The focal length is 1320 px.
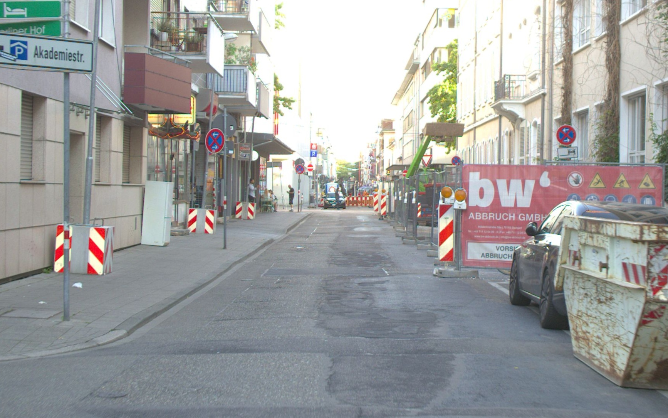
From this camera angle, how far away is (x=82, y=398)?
927cm

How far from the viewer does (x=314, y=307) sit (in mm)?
16718

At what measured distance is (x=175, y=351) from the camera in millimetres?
12263

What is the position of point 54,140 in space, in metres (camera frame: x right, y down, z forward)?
(-4.42, -1.08, 20.90)

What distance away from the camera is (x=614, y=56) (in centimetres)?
3580

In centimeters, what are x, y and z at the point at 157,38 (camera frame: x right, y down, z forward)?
(-415, -397, 3106)

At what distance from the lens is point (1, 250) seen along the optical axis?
17631 mm

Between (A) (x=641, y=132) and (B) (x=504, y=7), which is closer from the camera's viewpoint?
(A) (x=641, y=132)

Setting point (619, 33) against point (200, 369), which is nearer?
point (200, 369)

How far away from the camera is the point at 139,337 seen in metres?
13.6

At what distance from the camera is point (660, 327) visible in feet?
30.6

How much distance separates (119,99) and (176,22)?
7182 mm

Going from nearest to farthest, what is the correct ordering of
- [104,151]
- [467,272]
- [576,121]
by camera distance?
[467,272] → [104,151] → [576,121]

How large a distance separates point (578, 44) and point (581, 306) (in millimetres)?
29460

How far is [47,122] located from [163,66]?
23.6 feet

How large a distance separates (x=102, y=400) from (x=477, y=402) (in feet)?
8.63

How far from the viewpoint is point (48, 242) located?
21.2m

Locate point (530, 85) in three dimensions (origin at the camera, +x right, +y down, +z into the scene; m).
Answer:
(7.75, -4.85, 52.05)

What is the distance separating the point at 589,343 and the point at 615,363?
960 millimetres

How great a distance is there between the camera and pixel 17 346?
12.5 metres

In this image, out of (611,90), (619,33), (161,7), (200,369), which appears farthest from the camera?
(611,90)

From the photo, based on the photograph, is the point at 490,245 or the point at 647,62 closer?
the point at 490,245

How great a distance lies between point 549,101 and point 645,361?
38.2m
